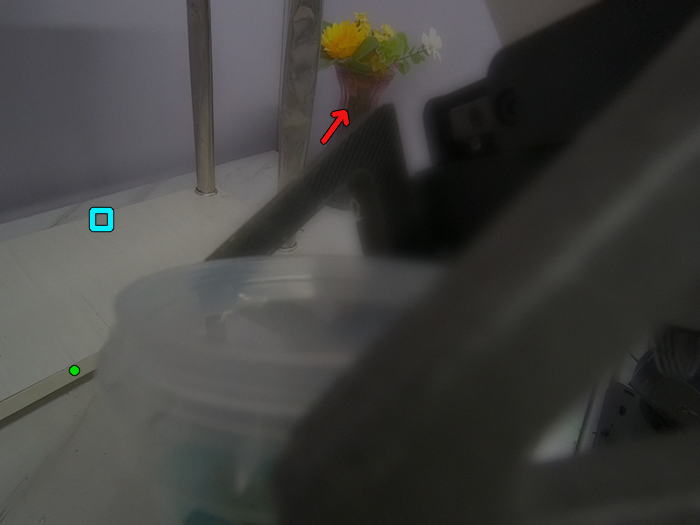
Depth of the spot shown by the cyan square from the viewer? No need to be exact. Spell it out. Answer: Forty-four centimetres
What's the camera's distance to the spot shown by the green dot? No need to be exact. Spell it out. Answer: Twenty-nine centimetres
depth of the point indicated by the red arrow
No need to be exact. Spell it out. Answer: Sixty-four centimetres
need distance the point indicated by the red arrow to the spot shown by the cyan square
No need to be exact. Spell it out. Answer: Thirty-nine centimetres
